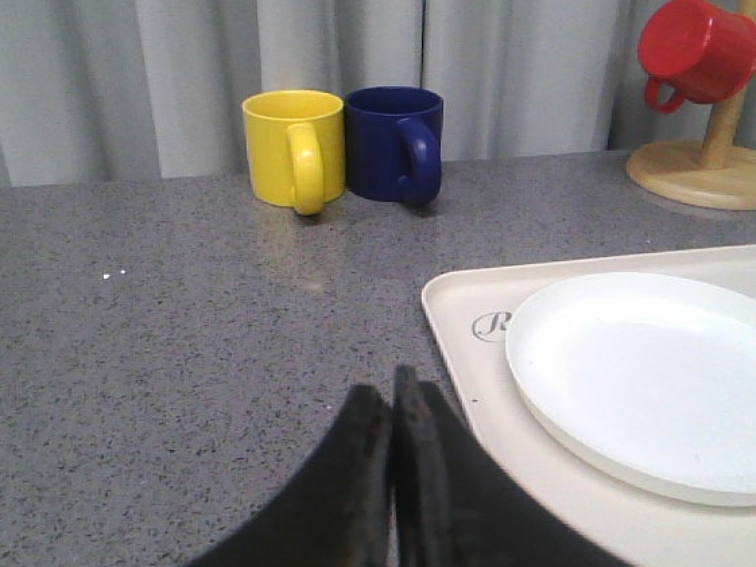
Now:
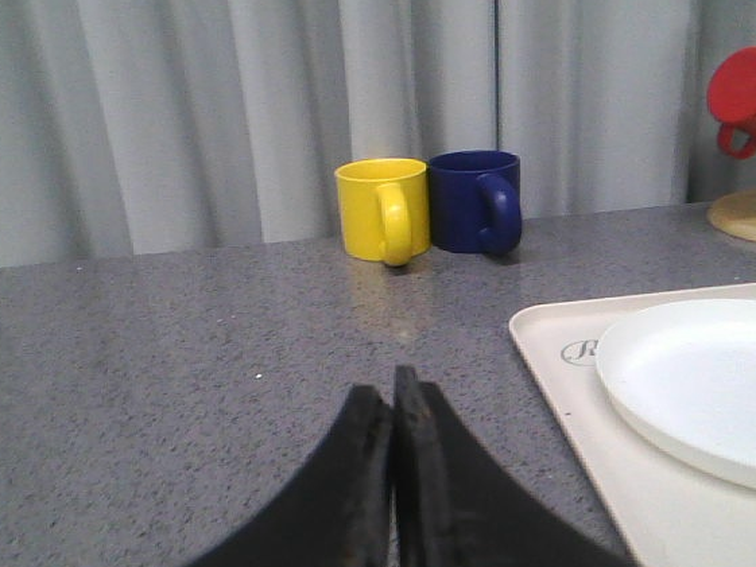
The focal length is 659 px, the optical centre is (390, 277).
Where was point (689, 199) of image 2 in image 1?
[609, 146]
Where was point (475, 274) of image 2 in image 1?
[389, 227]
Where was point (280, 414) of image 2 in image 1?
[170, 398]
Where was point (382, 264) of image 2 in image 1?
[291, 211]
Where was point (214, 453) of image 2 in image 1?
[93, 448]
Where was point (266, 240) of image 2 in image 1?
[164, 174]
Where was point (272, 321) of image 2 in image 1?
[167, 279]
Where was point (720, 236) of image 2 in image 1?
[636, 191]
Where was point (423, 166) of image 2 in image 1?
[340, 103]
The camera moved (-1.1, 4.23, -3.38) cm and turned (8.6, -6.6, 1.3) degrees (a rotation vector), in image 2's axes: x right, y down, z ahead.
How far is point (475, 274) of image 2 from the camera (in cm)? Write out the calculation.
Same point in image 1: (389, 227)
Lens distortion: small
With the camera's turn undone = (389, 227) rotated by (-8.6, 6.6, -1.3) degrees = (465, 325)
Parallax in y = 325 − 274 = 51 px
Pixels from centre = 325 − 277 = 48 px
Depth = (focal length × move down − pixels from centre × move ahead) ÷ parallax = (659 × 4.23 − 48 × (-3.38)) ÷ 51 = (2787.57 − (-162.24)) ÷ 51 = 2949.81 ÷ 51 = 57.8 cm
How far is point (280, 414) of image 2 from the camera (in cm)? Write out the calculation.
Same point in image 1: (170, 398)
Lens distortion: small
With the camera's turn undone = (170, 398) rotated by (-8.6, 6.6, -1.3) degrees = (249, 503)
Parallax in y = 503 − 414 = 89 px
Pixels from centre = 503 − 277 = 226 px
Depth = (focal length × move down − pixels from centre × move ahead) ÷ parallax = (659 × 4.23 − 226 × (-3.38)) ÷ 89 = (2787.57 − (-763.88)) ÷ 89 = 3551.45 ÷ 89 = 39.9 cm
